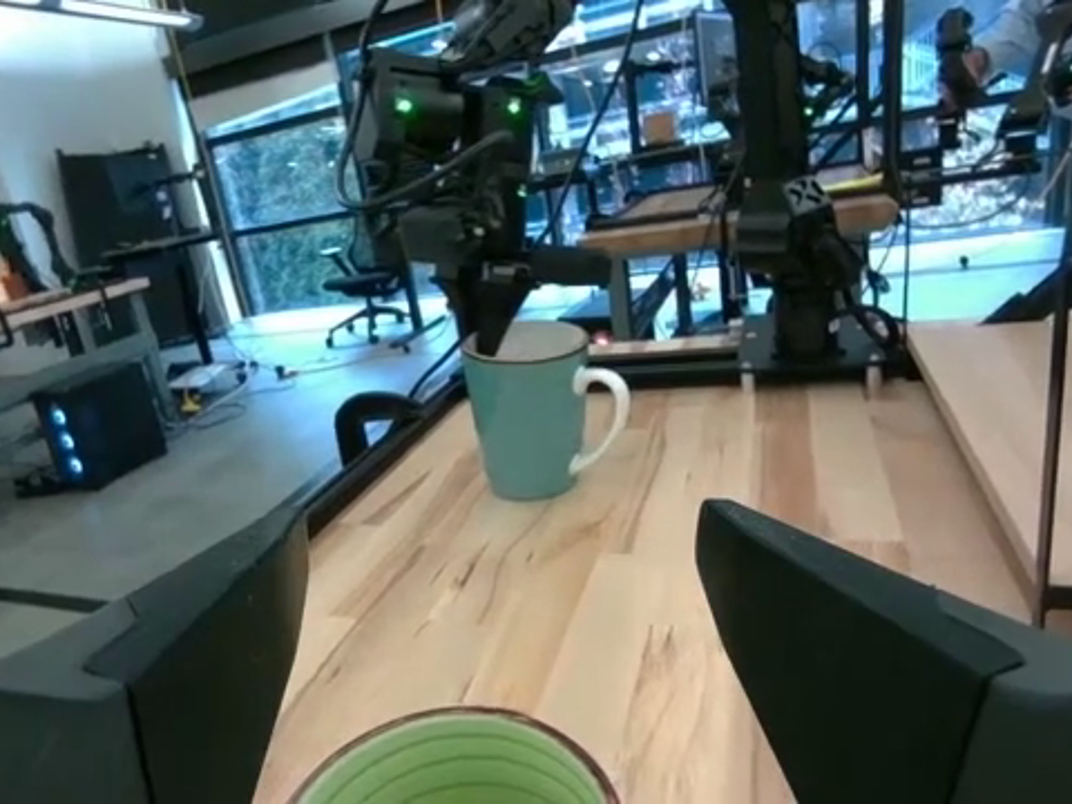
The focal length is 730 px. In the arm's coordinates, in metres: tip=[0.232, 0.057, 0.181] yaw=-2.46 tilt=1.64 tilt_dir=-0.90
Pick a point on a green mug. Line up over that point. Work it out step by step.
Green mug: pixel (461, 755)
Where the gripper would land: below the picture
Error right in the picture ≈ -0.018 m
Error up in the picture ≈ 0.069 m
Picture right, in the arm's axes = (cos(yaw), sin(yaw)) = (cos(-2.46), sin(-2.46)) = (-0.777, -0.630)
Picture up, in the arm's axes = (-sin(yaw), cos(yaw)) = (0.630, -0.777)
Move = error right × picture right + error up × picture up = -0.018 × (-0.777, -0.630) + 0.069 × (0.630, -0.777) = (0.057, -0.042) m
Goal = tip + move = (0.232, 0.057) + (0.057, -0.042) = (0.289, 0.015) m
Length of the move = √(0.057² + (-0.042)²) = 0.071 m
Already lined up (within 0.02 m)? 0.071 ≥ 0.02, so no
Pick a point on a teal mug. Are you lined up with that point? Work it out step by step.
Teal mug: pixel (525, 380)
Where the gripper would land: below the picture
Error right in the picture ≈ 0.045 m
Error up in the picture ≈ 0.409 m
Picture right, in the arm's axes = (cos(yaw), sin(yaw)) = (cos(-2.46), sin(-2.46)) = (-0.777, -0.630)
Picture up, in the arm's axes = (-sin(yaw), cos(yaw)) = (0.630, -0.777)
Move = error right × picture right + error up × picture up = 0.045 × (-0.777, -0.630) + 0.409 × (0.630, -0.777) = (0.223, -0.346) m
Goal = tip + move = (0.232, 0.057) + (0.223, -0.346) = (0.455, -0.289) m
Length of the move = √(0.223² + (-0.346)²) = 0.412 m
Lined up (within 0.02 m)? 0.412 ≥ 0.02, so no
